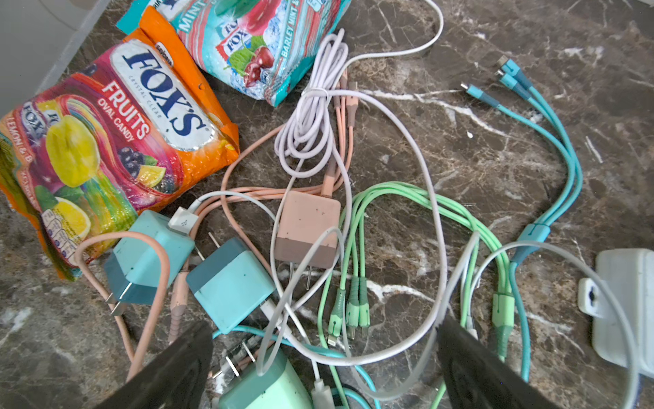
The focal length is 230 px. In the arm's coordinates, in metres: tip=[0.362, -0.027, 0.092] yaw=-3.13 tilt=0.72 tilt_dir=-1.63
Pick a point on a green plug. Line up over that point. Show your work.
Green plug: pixel (353, 300)
Where the gripper would land: (315, 304)
Gap right in the picture ≈ 0.027 m
Gap up in the picture ≈ 0.003 m
Picture right, in the arm's axes = (cos(yaw), sin(yaw)) = (cos(-3.13), sin(-3.13)) = (-1.000, -0.012)
Picture up, in the arm's axes = (-sin(yaw), cos(yaw)) = (0.012, -1.000)
Move = gap right × picture right + gap up × picture up = 0.027 × (-1.000, -0.012) + 0.003 × (0.012, -1.000) = (-0.027, -0.003) m
Target = tip + move = (0.362, -0.027) + (-0.027, -0.003) = (0.335, -0.030) m
Distance to move = √((-0.027)² + (-0.003)²) = 0.027 m
Lined up before moving (within 0.02 m)? 0.027 ≥ 0.02, so no
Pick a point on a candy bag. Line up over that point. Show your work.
Candy bag: pixel (107, 145)
Where the gripper would land: (315, 304)
Gap right in the picture ≈ -0.148 m
Gap up in the picture ≈ 0.105 m
Picture right, in the arm's axes = (cos(yaw), sin(yaw)) = (cos(-3.13), sin(-3.13)) = (-1.000, -0.012)
Picture up, in the arm's axes = (-sin(yaw), cos(yaw)) = (0.012, -1.000)
Move = gap right × picture right + gap up × picture up = -0.148 × (-1.000, -0.012) + 0.105 × (0.012, -1.000) = (0.149, -0.103) m
Target = tip + move = (0.362, -0.027) + (0.149, -0.103) = (0.511, -0.130) m
Distance to move = √(0.149² + (-0.103)²) = 0.181 m
Lined up before moving (within 0.02 m)? 0.181 ≥ 0.02, so no
